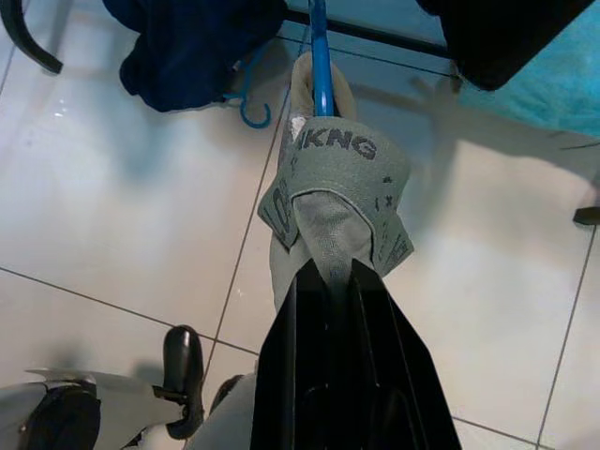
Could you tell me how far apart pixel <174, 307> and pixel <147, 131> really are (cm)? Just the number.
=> 34.6
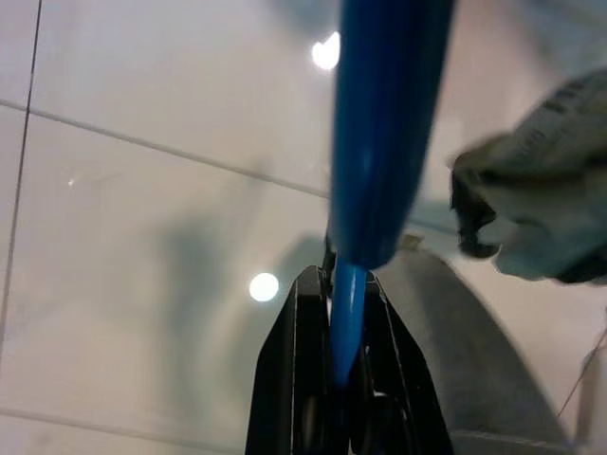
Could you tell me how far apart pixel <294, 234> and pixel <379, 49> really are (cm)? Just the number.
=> 58.0
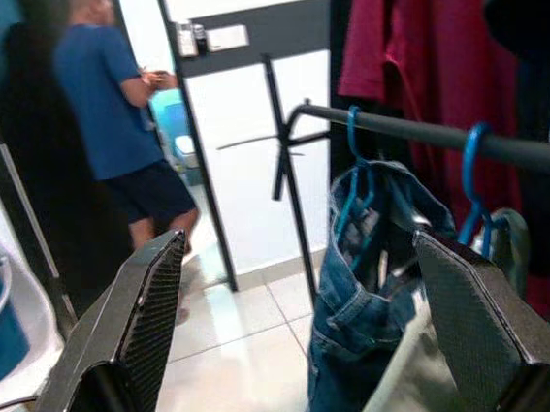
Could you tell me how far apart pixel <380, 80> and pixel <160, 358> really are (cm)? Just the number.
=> 51.8
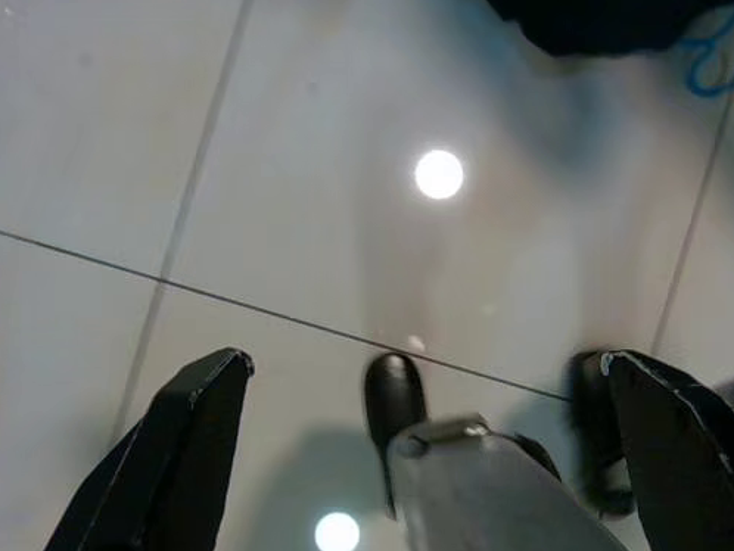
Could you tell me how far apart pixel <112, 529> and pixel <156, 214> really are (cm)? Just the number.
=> 60.9
